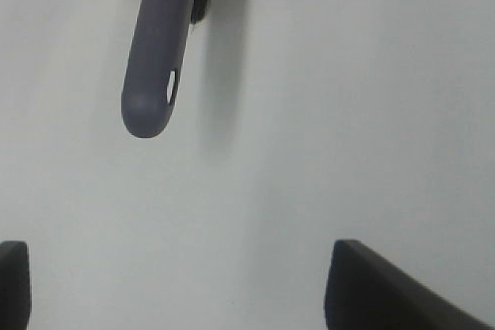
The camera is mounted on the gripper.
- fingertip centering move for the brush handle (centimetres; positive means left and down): [0.8, -2.4]
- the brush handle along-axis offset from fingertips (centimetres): 16.2
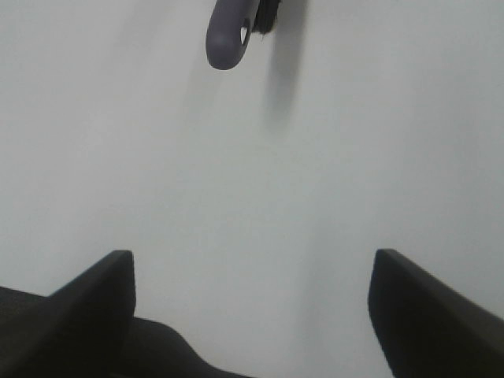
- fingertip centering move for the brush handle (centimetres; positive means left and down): [0.9, -7.8]
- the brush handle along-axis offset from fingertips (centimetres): 19.2
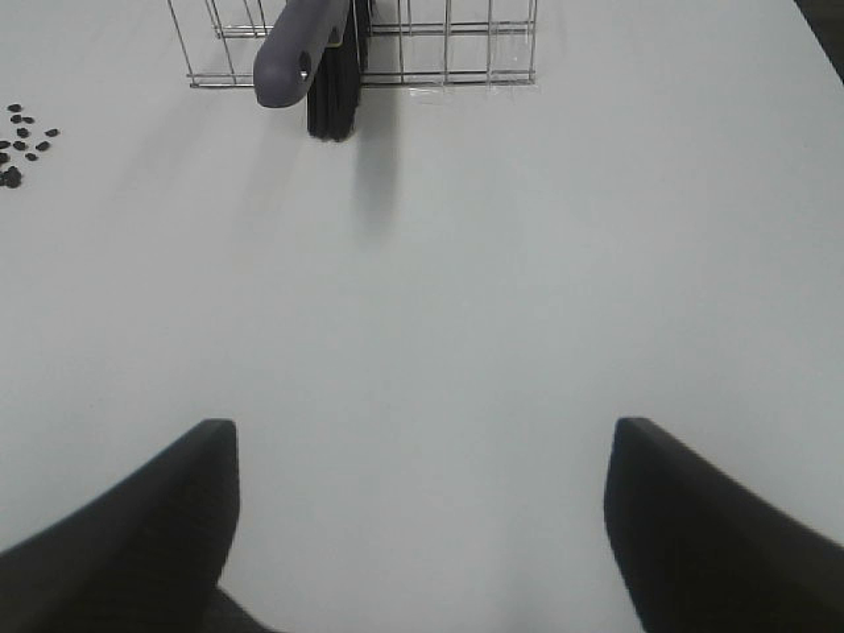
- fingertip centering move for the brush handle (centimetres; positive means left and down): [5.9, -8.0]
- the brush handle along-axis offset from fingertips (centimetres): 31.6
